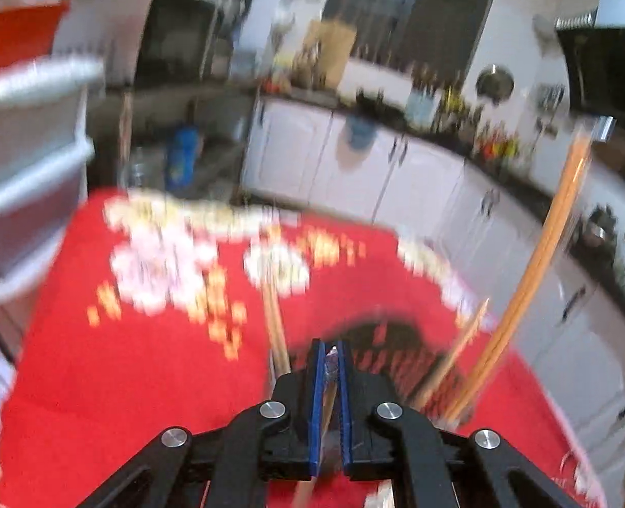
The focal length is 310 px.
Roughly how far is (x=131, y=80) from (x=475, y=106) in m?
2.235

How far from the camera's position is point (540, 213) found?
96.6 centimetres

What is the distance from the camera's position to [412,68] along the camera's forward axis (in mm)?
1929

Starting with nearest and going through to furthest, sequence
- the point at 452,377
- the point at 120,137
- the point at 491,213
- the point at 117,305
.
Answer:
the point at 452,377
the point at 117,305
the point at 120,137
the point at 491,213

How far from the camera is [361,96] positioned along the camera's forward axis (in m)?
1.667

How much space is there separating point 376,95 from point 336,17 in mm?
727

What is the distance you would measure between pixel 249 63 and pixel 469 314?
1.512 metres

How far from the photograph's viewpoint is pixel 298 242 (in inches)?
22.02

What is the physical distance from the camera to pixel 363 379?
0.303ft

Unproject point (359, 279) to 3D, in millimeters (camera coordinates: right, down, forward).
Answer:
(80, 43, 533)

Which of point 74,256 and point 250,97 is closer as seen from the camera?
point 74,256

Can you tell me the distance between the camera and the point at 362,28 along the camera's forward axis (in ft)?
6.202

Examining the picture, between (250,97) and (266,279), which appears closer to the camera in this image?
(266,279)

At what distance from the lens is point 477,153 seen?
6.096 feet

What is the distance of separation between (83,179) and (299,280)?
1.749ft

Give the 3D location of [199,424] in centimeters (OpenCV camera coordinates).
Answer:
(-11.5, 16.7, 26.5)

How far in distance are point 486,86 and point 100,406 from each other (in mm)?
2591

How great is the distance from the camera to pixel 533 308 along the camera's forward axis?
908mm

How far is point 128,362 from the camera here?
29.4 cm

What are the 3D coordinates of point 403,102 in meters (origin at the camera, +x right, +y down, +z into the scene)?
(0.634, -1.094, 1.998)

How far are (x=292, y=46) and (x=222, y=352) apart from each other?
216.8 cm

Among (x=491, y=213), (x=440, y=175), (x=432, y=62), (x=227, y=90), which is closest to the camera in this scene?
(x=227, y=90)

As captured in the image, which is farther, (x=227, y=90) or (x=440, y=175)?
(x=440, y=175)
